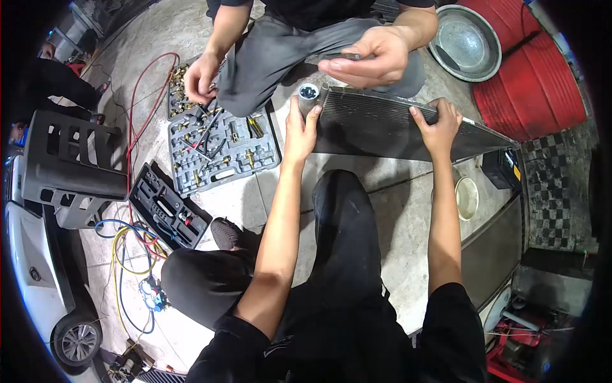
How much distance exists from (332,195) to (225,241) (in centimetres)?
41.9

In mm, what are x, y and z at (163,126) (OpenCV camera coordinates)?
(-686, -320, 718)

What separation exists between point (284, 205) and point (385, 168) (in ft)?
1.827

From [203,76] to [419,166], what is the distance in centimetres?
87.7

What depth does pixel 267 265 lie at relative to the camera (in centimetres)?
33.7

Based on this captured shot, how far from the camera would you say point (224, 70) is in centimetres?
42.7

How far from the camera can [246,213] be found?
2.365ft

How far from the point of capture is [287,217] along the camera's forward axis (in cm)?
36.5

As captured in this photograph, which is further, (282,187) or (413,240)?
(413,240)

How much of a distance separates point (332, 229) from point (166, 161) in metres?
0.768

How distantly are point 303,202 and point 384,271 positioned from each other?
46.2 cm

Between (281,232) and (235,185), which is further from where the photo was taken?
(235,185)

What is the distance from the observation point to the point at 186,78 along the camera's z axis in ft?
0.950

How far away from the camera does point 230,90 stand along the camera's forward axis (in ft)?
1.364

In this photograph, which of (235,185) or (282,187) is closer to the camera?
(282,187)

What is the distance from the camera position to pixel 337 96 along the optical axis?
312mm

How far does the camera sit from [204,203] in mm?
714

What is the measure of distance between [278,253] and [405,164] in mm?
689

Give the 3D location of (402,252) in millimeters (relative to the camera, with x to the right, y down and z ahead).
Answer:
(425, 260, 760)

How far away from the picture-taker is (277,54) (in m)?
0.410

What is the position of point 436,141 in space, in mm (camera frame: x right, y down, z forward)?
(258, -102, 314)
